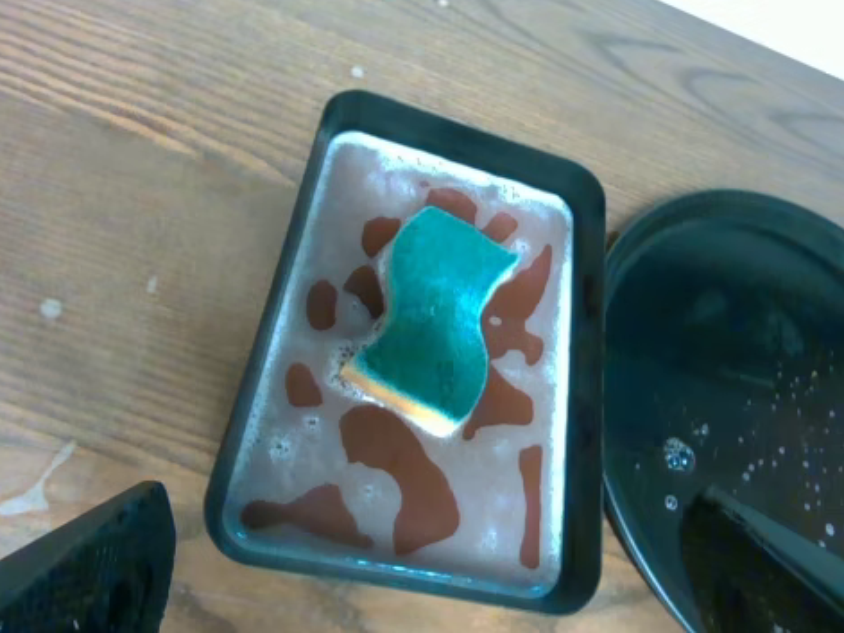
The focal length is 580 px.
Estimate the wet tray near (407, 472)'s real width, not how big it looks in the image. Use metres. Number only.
0.187

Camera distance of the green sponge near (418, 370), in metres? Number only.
0.296

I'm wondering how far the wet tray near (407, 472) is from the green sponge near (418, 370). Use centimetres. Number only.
5.2

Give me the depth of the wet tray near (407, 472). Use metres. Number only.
0.297

